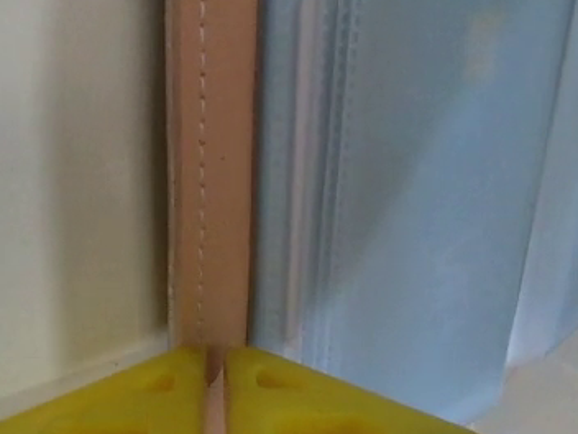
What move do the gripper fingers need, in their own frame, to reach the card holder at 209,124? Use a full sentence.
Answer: Along the gripper's own axes, the card holder at 209,124 is offset from the fingertips by 0.0 inches left, 1.6 inches up and 0.1 inches forward.
